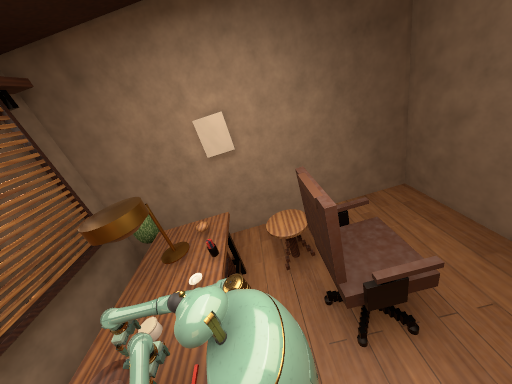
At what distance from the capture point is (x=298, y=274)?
218.6 cm

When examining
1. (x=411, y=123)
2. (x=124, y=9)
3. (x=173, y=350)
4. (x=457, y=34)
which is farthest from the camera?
(x=411, y=123)

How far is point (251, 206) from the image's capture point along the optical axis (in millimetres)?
3016

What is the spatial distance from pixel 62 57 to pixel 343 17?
295.4 centimetres

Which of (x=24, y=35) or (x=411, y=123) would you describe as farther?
(x=411, y=123)

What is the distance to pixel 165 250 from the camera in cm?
191.8

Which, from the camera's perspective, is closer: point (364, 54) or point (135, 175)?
point (364, 54)

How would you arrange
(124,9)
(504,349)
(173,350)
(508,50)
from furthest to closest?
1. (124,9)
2. (508,50)
3. (504,349)
4. (173,350)

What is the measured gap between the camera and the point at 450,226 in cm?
215.0

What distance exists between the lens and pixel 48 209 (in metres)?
2.146

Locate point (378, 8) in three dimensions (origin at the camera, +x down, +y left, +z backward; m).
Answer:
(-1.906, -1.272, -2.082)

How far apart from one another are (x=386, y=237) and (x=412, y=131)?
188.8 centimetres

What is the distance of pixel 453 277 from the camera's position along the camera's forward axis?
1.712 metres

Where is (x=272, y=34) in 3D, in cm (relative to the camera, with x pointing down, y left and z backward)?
(-166.3, -17.4, -211.7)

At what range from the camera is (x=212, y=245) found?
1577 mm

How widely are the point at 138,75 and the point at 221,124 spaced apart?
3.316 feet

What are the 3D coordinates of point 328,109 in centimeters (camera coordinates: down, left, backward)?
(-102.3, -89.9, -248.4)

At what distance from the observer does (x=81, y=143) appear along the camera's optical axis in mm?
2461

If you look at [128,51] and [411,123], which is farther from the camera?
[411,123]

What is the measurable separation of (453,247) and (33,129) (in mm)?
4573

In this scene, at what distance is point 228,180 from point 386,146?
222.3 centimetres

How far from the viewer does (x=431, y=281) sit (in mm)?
1190

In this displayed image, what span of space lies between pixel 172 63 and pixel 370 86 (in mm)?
2291
